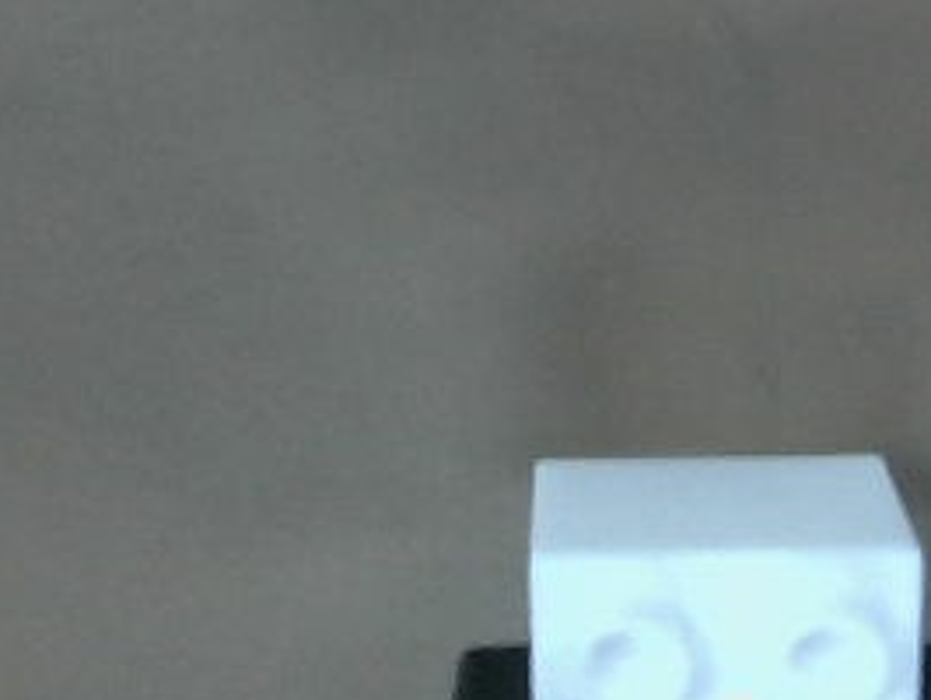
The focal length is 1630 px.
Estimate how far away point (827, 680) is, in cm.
13.6
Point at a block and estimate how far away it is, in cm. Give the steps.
Location: (719, 600)
Edge pixels: (533, 675), (918, 675)
Size in the image = 918 − 533 = 385 px
Actual size ≈ 3.2 cm
Depth = focal length × actual size / size in the image = 1630 × 3.2 / 385 = 13.5 cm
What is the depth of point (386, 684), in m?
0.180
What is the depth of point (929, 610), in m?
0.173
